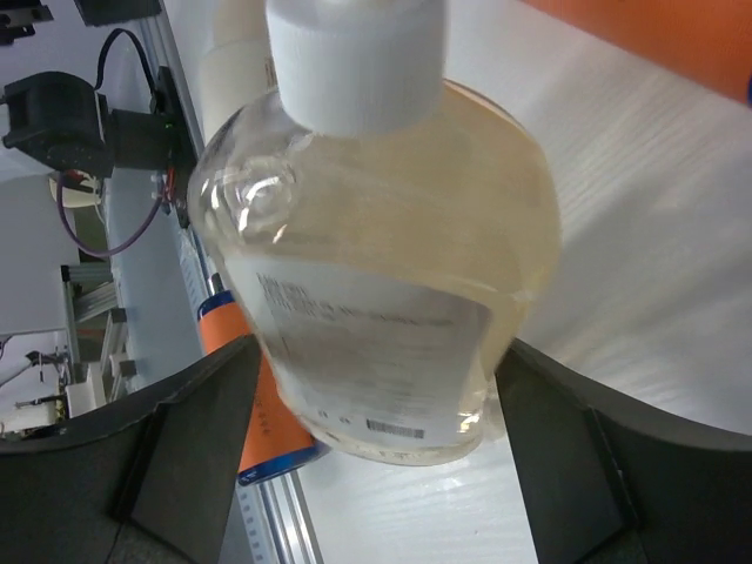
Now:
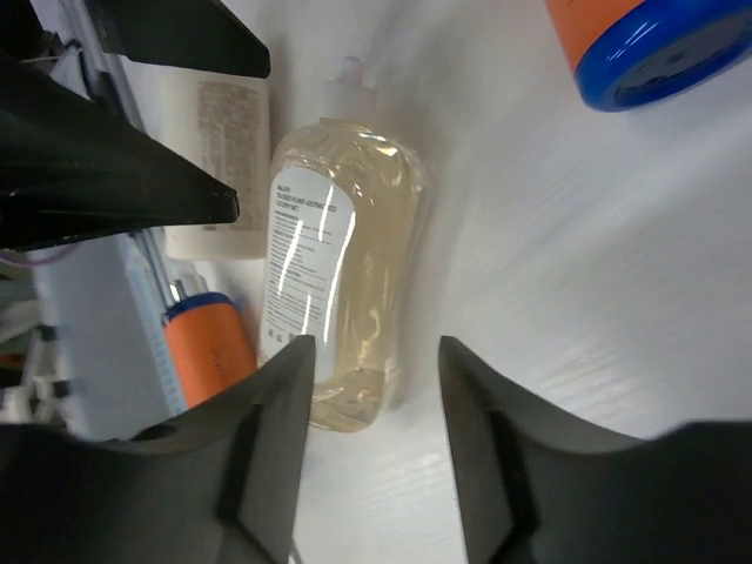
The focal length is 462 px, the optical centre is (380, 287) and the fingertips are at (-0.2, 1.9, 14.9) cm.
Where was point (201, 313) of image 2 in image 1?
[232, 307]
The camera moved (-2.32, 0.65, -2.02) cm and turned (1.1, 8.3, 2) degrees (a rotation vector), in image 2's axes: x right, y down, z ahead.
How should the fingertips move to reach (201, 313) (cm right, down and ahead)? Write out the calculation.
In image 1: (232, 307)
Lens distortion: small
Corrected for the turn = (232, 307) rotated by (-1.1, -8.3, -2) degrees = (155, 324)
Parallax in x = 155 - 201 = -46 px
Pixels from centre = 155 - 380 = -225 px
Depth = (focal length * move right - pixels from centre * move ahead) / parallax = (462 * (-2.32) - (-225) * (-2.02)) / (-46) = (-1071.84 - 454.5) / (-46) = -1526.34 / (-46) = 33.2 cm
Right of the camera = (x - centre x) * depth / focal length = (201 - 380) * 33.2 / 462 = -12.9 cm
Down from the camera = (y - centre y) * depth / focal length = (313 - 287) * 33.2 / 462 = 1.9 cm
Offset = (right, down, depth) - fingertips = (-12.9, 1.9, 33.2) - (-0.2, 1.9, 14.9) = (-12.7, 0.0, 18.3) cm
If I closed now, would that point be between the fingertips? no
